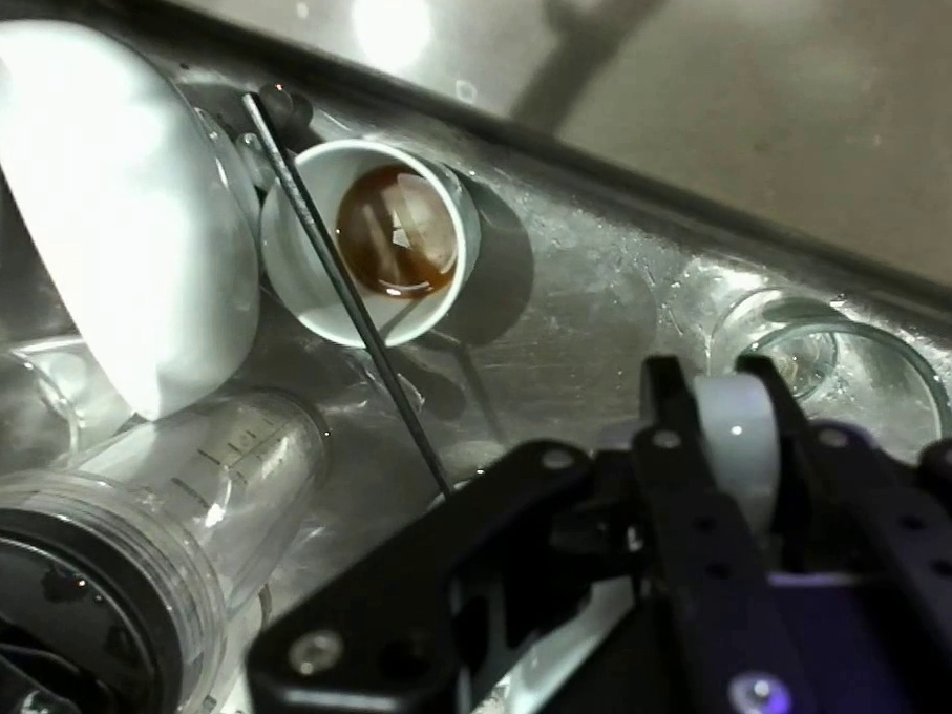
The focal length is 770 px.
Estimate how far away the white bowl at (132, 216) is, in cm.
27.1
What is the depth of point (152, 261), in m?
0.265
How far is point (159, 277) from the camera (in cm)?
26.9
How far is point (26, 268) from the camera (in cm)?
38.9
